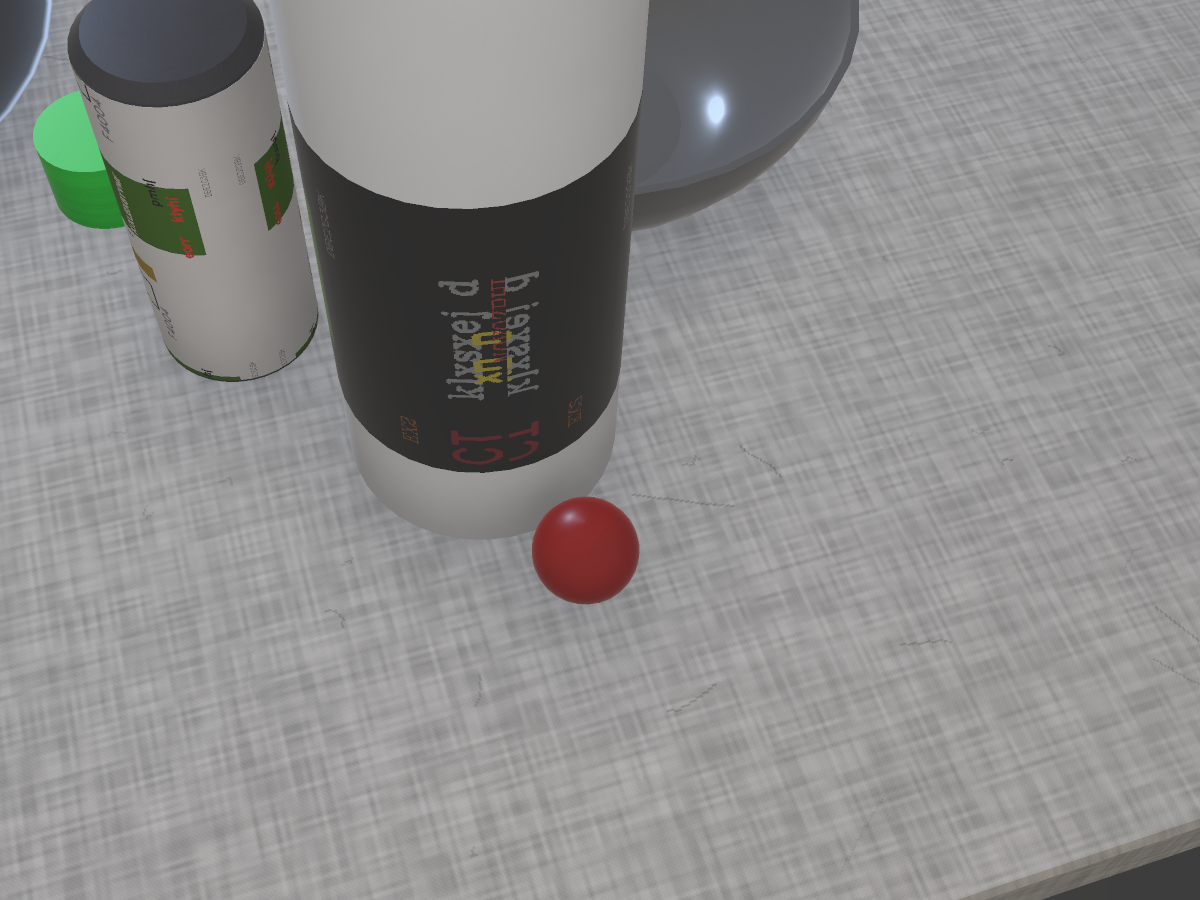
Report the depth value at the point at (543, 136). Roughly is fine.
Approximately 34 centimetres.

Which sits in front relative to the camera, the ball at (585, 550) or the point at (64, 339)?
The ball at (585, 550).

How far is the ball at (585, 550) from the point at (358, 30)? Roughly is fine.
Approximately 18 centimetres.

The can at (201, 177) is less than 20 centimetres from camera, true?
No.

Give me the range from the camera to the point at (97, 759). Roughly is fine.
Approximately 44 centimetres.

